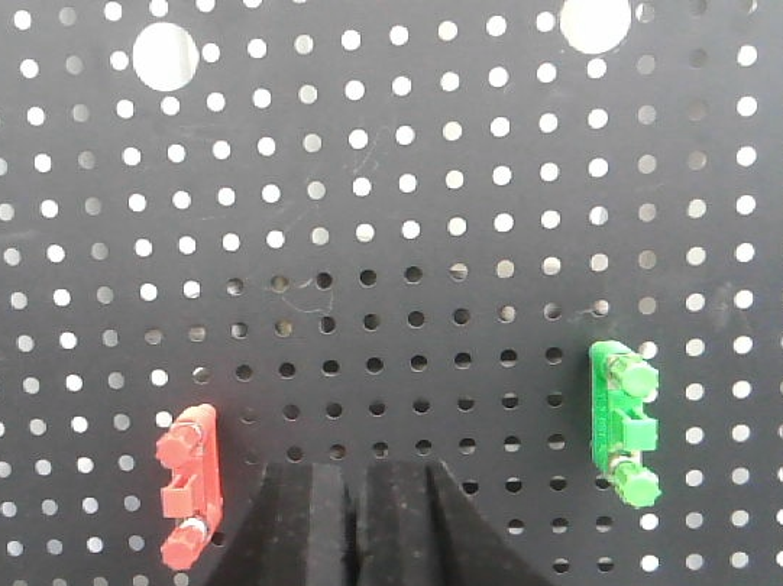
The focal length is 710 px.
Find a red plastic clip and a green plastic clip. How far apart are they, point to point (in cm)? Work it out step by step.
Red plastic clip: pixel (188, 489), depth ≈ 23.6 cm
Green plastic clip: pixel (625, 424), depth ≈ 23.1 cm
Difference in the image plane ≈ 14.3 cm
Depth difference = 23.6 - 23.1 = 0.5 cm
Distance = sqrt(difference in the image plane^2 + depth difference^2) = sqrt(14.3^2 + 0.5^2) = 14.3 cm
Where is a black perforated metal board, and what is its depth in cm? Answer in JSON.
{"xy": [469, 291], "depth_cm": 25.7}
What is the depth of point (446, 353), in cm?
26.1
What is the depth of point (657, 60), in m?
0.243
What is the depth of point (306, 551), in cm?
8.8
